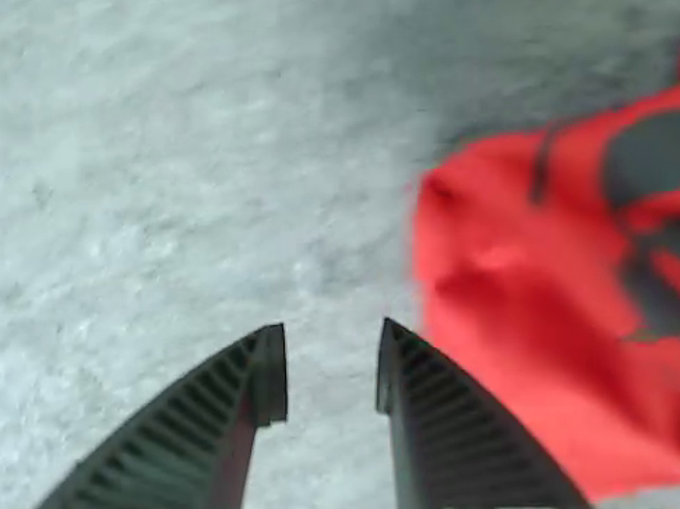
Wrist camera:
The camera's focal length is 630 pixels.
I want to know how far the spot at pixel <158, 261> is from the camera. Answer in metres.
Approximately 0.21 metres.

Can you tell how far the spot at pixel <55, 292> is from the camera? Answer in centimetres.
The camera is 22 centimetres from the spot at pixel <55, 292>.

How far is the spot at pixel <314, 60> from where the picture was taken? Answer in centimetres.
About 19 centimetres from the camera.

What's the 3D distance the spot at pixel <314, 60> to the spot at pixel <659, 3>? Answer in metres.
My estimate is 0.10 metres.

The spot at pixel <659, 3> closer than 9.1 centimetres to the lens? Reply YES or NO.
NO.

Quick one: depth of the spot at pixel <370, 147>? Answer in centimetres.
About 19 centimetres from the camera.

